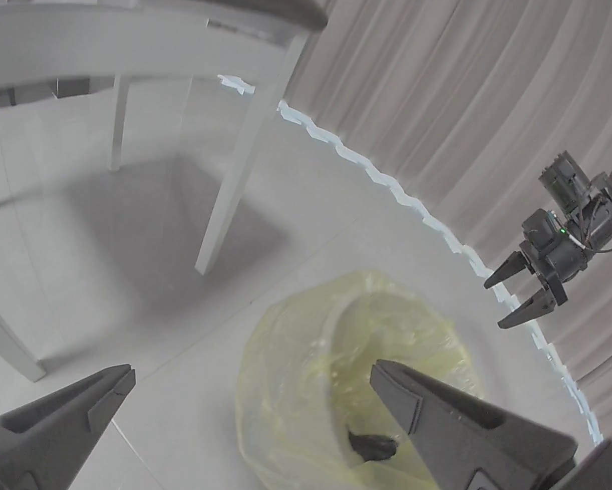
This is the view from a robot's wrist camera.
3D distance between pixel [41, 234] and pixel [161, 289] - 264 millimetres.
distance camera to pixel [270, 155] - 971 millimetres.
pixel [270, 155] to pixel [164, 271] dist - 688 millimetres.
